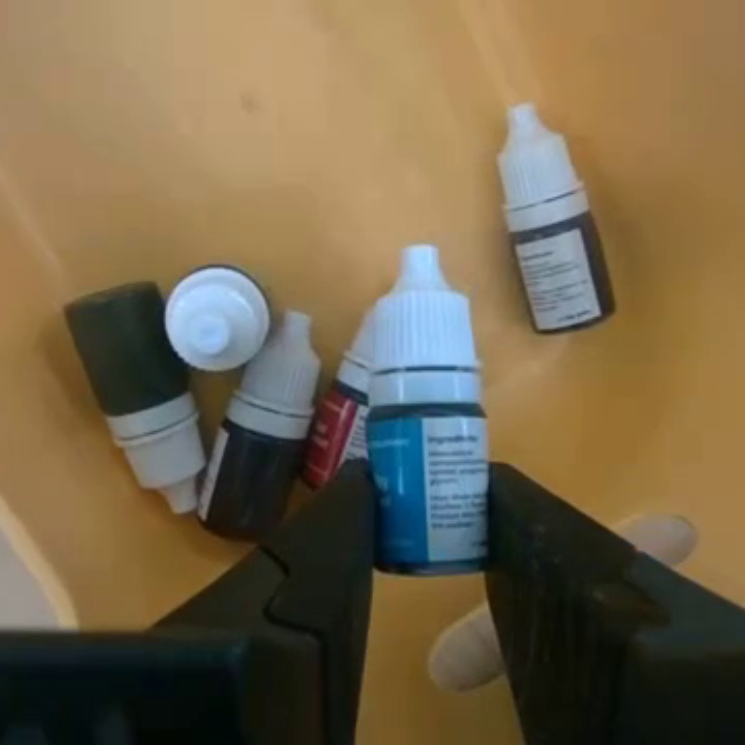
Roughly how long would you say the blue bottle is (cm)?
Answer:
4.9 cm
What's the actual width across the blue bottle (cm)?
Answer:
1.6 cm
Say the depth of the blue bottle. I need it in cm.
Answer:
9.5 cm
